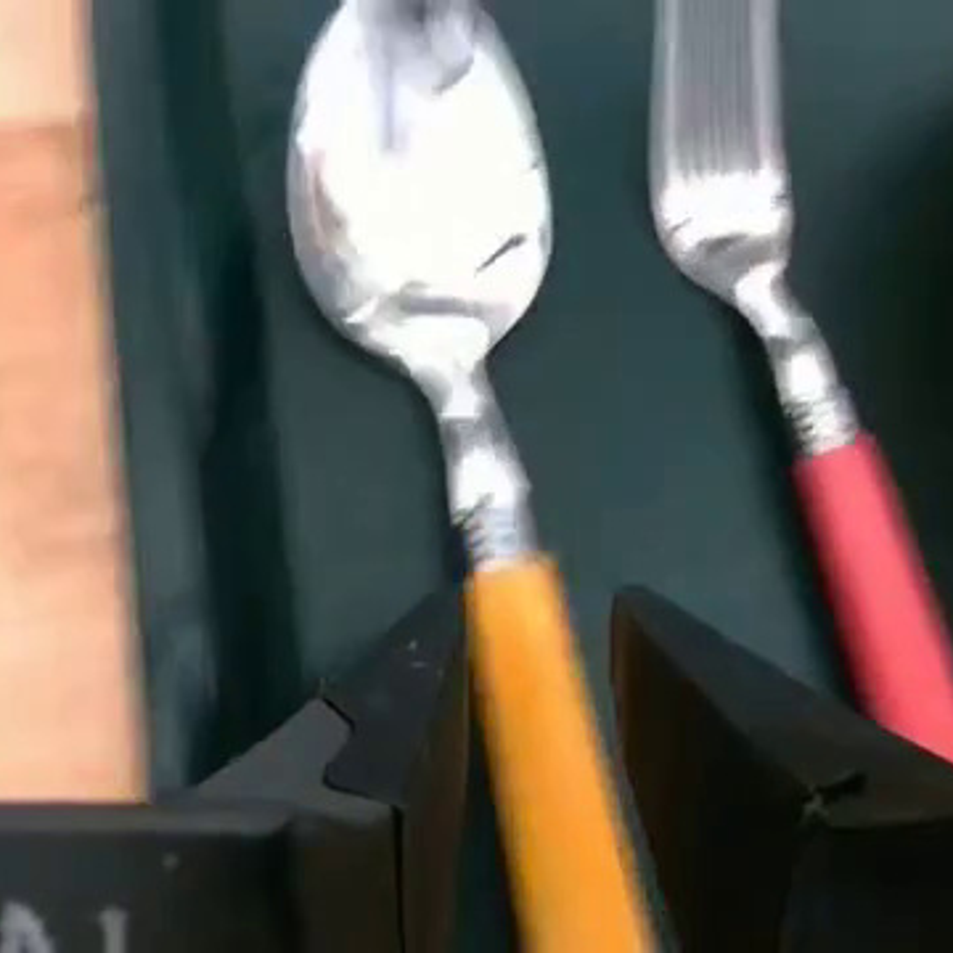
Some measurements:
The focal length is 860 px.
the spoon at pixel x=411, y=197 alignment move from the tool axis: 0.7 inches to the left, 2.1 inches up
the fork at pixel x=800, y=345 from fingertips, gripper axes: 2.0 inches to the right, 1.1 inches up, 2.1 inches forward
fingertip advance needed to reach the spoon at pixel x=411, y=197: 1.7 inches
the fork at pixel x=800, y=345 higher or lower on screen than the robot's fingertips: higher
